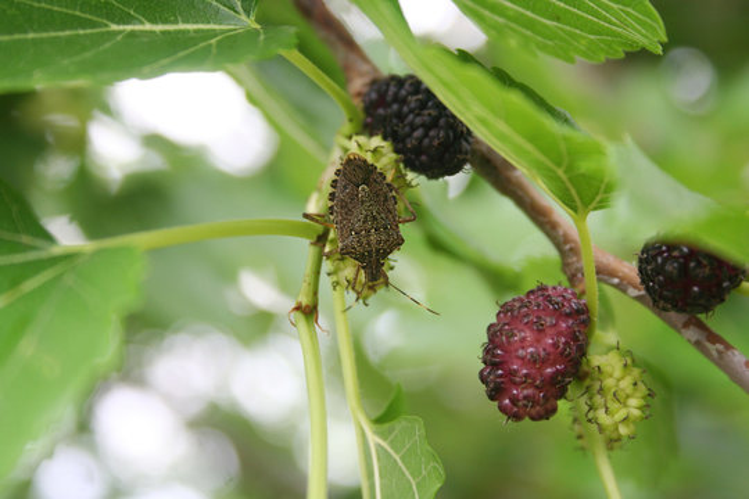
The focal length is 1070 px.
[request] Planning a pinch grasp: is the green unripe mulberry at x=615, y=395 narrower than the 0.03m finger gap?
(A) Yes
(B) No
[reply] (A) Yes
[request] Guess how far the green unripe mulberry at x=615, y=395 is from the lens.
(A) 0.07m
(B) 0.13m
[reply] (B) 0.13m
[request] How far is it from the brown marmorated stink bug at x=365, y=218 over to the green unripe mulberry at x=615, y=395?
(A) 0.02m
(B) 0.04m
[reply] (B) 0.04m
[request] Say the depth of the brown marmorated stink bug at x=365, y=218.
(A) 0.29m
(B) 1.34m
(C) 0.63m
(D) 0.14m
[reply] (D) 0.14m
